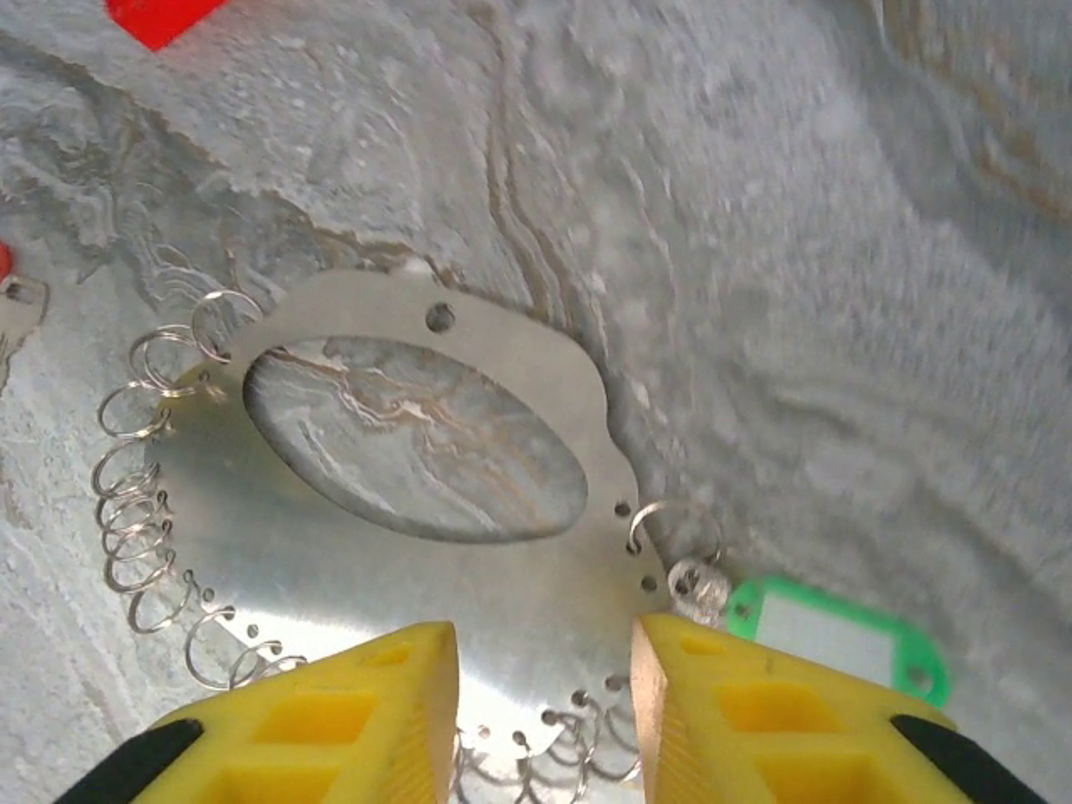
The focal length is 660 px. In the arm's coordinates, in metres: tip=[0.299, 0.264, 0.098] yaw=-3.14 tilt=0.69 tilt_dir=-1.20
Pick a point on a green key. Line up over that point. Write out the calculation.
Green key: at (843, 649)
Going straight down, the gripper lands at: (633, 596)
Gap right in the picture: about 0.049 m
Gap up in the picture: about -0.012 m
Picture right, in the arm's axes = (cos(yaw), sin(yaw)) = (cos(-3.14), sin(-3.14)) = (-1.000, -0.002)
Picture up, in the arm's axes = (-sin(yaw), cos(yaw)) = (0.002, -1.000)
Move = gap right * picture right + gap up * picture up = 0.049 * (-1.000, -0.002) + (-0.012) * (0.002, -1.000) = (-0.049, 0.012) m
Goal = tip + move = (0.299, 0.264) + (-0.049, 0.012) = (0.250, 0.276) m
Distance to move = sqrt((-0.049)^2 + 0.012^2) = 0.050 m
Already lined up (within 0.02 m)? 0.050 >= 0.02, so no
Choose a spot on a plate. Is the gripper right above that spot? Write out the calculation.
Plate: at (536, 595)
Going straight down, the gripper lands at: (633, 596)
Gap right in the picture: about -0.026 m
Gap up in the picture: about 0.000 m
Picture right, in the arm's axes = (cos(yaw), sin(yaw)) = (cos(-3.14), sin(-3.14)) = (-1.000, -0.002)
Picture up, in the arm's axes = (-sin(yaw), cos(yaw)) = (0.002, -1.000)
Move = gap right * picture right + gap up * picture up = -0.026 * (-1.000, -0.002) + 0.000 * (0.002, -1.000) = (0.026, 0.000) m
Goal = tip + move = (0.299, 0.264) + (0.026, 0.000) = (0.325, 0.264) m
Distance to move = sqrt(0.026^2 + 0.000^2) = 0.026 m
Lined up (within 0.02 m)? 0.026 >= 0.02, so no
